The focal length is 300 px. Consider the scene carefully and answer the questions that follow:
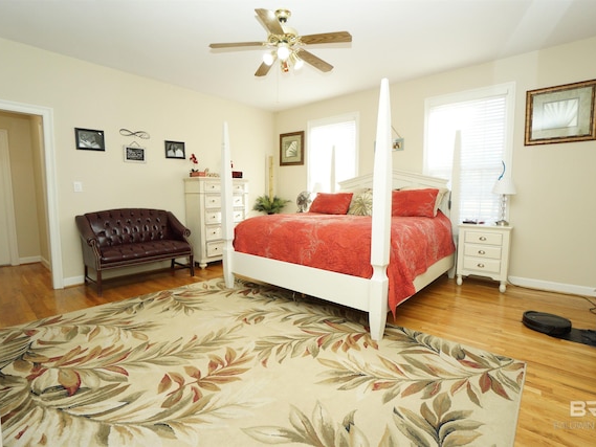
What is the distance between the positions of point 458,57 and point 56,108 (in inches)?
183

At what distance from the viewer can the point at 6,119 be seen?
479cm

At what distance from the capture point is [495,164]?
3.60 metres

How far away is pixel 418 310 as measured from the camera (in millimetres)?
2827

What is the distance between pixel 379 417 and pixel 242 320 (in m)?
1.45

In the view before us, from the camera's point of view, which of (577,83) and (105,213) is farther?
(105,213)

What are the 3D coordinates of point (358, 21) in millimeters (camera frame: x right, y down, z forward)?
(555, -1836, 2732)

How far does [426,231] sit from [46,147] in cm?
429

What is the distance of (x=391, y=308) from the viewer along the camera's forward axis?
2.25 m

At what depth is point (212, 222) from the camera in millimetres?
4543

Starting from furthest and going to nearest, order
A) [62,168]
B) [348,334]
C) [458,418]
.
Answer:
[62,168] → [348,334] → [458,418]

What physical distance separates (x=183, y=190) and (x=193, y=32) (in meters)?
2.34

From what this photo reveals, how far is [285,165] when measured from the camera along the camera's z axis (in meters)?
5.88

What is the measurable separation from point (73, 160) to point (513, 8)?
4.79 metres

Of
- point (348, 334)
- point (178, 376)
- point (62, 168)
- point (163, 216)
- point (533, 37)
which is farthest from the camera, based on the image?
point (163, 216)

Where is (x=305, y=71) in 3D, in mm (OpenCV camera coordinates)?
(99, -1946, 3872)

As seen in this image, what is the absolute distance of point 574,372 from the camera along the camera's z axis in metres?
1.83

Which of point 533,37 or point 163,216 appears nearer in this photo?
point 533,37

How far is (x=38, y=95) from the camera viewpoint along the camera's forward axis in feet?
11.2

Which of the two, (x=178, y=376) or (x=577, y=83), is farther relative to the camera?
(x=577, y=83)

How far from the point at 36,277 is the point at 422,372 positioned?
484cm

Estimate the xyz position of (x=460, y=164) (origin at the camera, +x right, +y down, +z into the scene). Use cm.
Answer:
(206, -74, 379)

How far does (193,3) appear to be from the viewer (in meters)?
2.51
